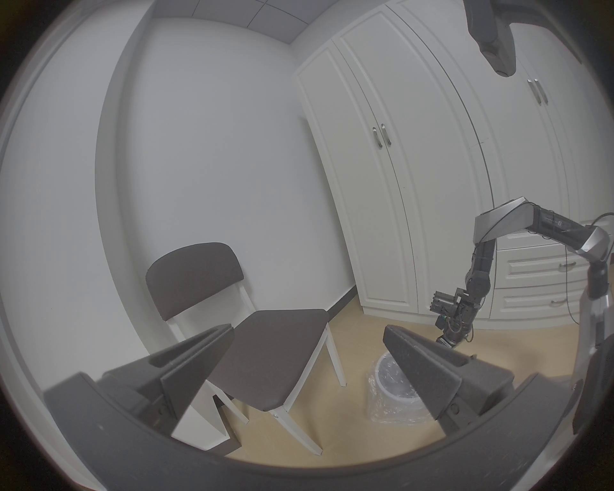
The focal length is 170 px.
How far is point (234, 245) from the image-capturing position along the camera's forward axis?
2.560 ft

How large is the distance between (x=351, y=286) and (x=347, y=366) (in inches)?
29.70

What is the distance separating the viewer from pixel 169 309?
410 mm

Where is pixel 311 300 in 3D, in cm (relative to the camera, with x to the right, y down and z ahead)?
(2.8, 36.8, 109.5)

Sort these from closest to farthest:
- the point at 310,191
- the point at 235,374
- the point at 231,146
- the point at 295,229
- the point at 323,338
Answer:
the point at 235,374
the point at 323,338
the point at 231,146
the point at 295,229
the point at 310,191

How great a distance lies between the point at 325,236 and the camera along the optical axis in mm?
1222

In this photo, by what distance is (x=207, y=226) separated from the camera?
0.70m

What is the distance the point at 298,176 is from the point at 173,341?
1174 mm

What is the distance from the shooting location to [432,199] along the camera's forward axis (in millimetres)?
604

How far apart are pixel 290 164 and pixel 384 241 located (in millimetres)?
779

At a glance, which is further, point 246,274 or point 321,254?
point 321,254

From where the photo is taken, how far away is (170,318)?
411 mm

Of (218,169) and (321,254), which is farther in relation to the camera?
(321,254)

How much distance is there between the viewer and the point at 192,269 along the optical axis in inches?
20.57

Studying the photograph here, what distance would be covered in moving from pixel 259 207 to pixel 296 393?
2.745 ft

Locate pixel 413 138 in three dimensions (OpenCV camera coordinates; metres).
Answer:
(0.462, -0.477, 0.564)

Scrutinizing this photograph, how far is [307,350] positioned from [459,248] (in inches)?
29.61

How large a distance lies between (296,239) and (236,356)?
739 mm

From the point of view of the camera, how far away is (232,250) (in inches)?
30.33

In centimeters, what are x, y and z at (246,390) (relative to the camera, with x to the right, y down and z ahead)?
(-14.3, 33.8, 29.8)

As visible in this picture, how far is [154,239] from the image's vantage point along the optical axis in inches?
21.13

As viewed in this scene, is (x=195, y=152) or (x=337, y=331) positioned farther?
(x=337, y=331)

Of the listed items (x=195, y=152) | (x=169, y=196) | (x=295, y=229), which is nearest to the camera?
(x=169, y=196)
